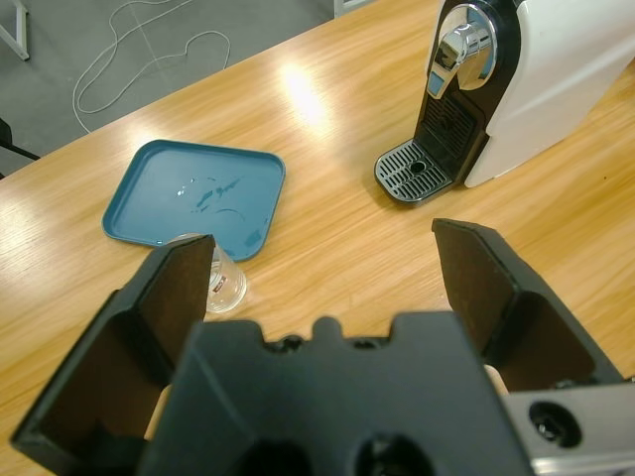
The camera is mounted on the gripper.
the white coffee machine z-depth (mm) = 232
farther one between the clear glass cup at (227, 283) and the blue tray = blue tray
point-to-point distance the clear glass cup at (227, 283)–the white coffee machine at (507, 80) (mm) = 318
